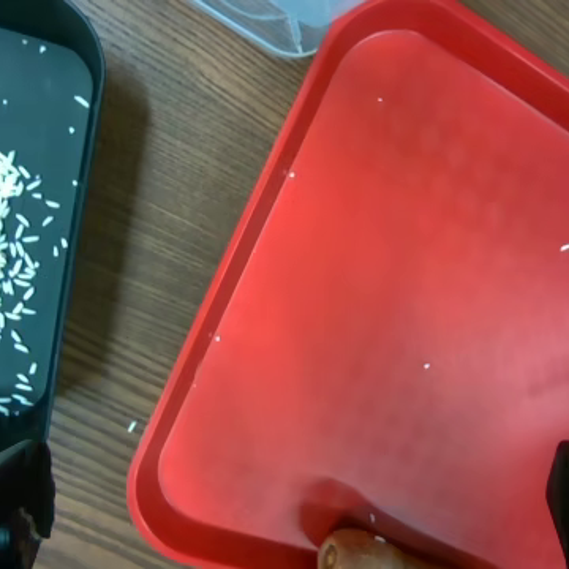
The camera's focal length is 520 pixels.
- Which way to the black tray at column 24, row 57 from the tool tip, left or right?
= left
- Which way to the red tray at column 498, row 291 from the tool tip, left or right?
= right
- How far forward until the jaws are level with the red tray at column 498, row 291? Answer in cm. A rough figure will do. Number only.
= 18
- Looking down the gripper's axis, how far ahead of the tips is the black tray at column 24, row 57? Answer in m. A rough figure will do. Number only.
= 0.16
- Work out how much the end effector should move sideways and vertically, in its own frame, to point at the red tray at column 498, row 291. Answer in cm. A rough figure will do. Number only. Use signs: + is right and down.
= [11, 5]
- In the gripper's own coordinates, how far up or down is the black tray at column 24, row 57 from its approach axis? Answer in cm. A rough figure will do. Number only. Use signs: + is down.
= -6
